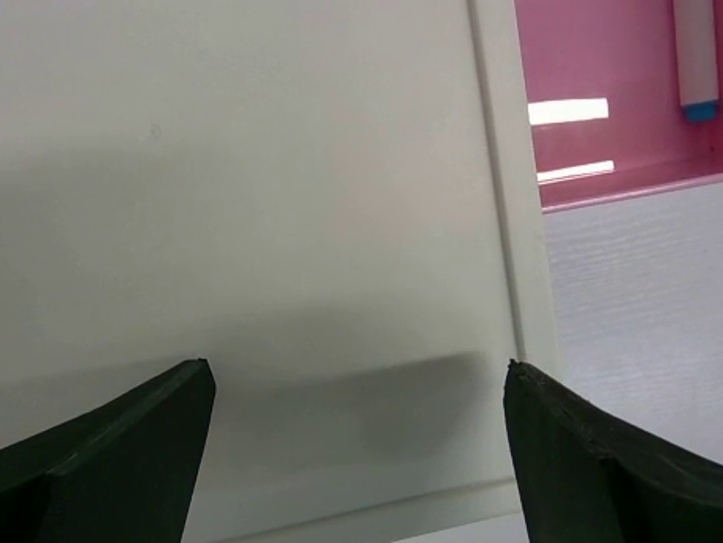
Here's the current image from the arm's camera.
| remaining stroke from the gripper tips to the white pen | 14.5cm |
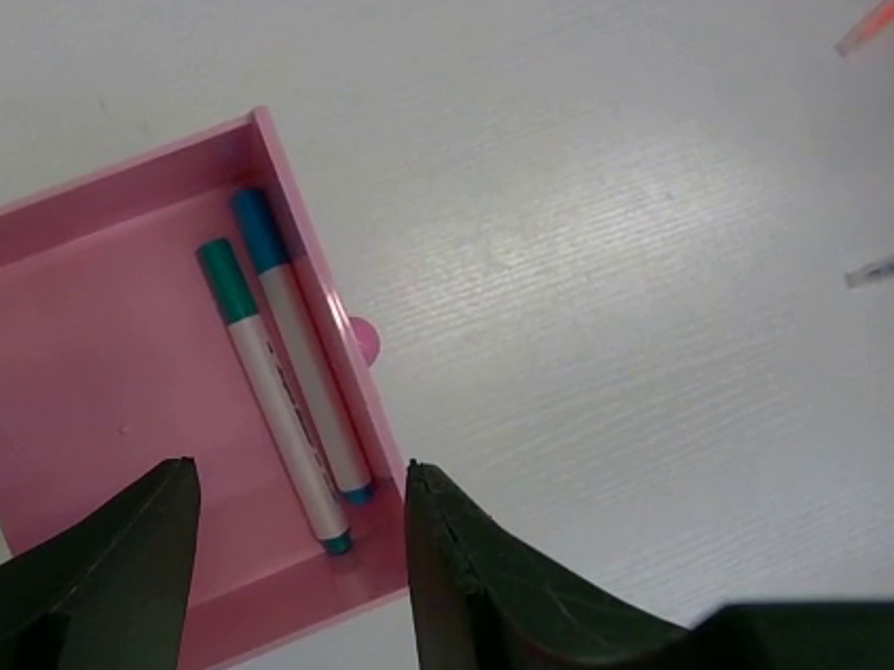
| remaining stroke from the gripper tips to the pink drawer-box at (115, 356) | 11.9cm |
